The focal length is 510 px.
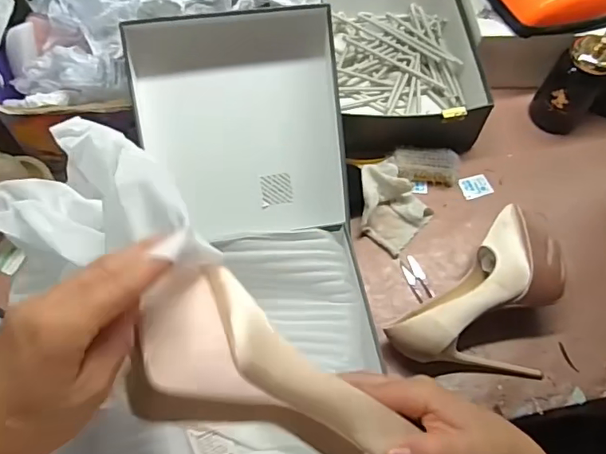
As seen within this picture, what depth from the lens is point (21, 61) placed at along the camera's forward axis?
2.196ft

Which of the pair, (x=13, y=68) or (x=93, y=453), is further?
(x=13, y=68)

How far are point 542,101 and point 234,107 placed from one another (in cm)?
47.6

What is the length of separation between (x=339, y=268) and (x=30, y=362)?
0.393m

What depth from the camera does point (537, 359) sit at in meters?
0.648

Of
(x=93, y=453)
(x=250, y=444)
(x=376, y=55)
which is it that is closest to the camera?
(x=93, y=453)

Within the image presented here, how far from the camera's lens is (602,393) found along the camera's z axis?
626 millimetres

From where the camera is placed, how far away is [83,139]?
0.475 metres

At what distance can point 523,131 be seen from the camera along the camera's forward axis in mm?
800

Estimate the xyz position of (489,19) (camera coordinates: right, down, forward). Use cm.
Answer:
(28.3, -31.6, 78.2)

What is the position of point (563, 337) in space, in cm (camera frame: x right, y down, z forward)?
(33.4, 14.2, 65.9)

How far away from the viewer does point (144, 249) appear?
28.7 cm

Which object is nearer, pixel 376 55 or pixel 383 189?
pixel 383 189

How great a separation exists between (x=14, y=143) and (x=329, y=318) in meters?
0.472

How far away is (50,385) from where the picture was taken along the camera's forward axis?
248mm

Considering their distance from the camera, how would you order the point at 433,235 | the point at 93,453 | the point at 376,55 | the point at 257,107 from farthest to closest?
1. the point at 376,55
2. the point at 433,235
3. the point at 257,107
4. the point at 93,453

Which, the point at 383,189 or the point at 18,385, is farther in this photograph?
the point at 383,189

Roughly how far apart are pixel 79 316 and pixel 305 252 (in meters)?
0.372

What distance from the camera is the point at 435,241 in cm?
72.2

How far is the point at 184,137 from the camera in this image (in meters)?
0.672

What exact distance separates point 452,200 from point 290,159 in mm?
255

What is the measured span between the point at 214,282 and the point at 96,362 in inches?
4.19

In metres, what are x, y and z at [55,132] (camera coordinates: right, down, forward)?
(-0.229, -0.087, 0.474)
